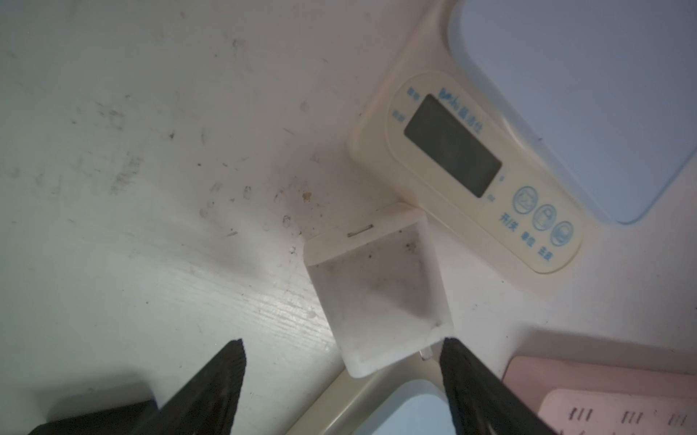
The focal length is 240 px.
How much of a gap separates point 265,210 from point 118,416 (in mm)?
117

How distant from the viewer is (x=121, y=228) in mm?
108

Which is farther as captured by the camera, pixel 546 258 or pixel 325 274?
pixel 546 258

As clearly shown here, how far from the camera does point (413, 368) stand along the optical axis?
128 millimetres

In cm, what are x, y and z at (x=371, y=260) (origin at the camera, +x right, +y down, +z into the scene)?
(1.1, 1.8, 10.0)

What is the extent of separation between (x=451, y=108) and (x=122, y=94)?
0.134m

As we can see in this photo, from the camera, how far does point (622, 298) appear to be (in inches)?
6.62

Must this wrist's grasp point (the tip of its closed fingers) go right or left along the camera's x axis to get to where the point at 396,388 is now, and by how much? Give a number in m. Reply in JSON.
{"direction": "right", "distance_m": 0.026}

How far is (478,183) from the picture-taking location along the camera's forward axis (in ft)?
0.365

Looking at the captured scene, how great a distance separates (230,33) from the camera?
0.100 metres

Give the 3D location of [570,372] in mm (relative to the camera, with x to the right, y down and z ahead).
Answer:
(146, 95, 157)

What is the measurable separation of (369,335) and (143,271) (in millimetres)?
108

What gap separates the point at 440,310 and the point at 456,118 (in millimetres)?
79

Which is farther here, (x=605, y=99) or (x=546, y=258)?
(x=546, y=258)

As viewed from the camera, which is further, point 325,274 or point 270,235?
point 270,235

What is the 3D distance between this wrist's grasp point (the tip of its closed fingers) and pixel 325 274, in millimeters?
29

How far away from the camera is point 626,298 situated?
0.553 feet

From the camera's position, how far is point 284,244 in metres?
0.122

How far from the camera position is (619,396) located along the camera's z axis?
14.8cm

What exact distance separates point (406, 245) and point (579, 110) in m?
0.085

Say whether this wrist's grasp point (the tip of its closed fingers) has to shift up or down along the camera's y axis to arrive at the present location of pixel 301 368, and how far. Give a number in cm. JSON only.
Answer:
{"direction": "down", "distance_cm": 3.2}

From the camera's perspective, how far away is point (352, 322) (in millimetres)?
105

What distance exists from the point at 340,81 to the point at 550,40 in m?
0.080

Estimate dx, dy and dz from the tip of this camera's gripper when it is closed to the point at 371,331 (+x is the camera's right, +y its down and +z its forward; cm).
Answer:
(1.2, -0.2, 1.2)

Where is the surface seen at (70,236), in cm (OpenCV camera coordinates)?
(-11.9, 0.9, 10.6)
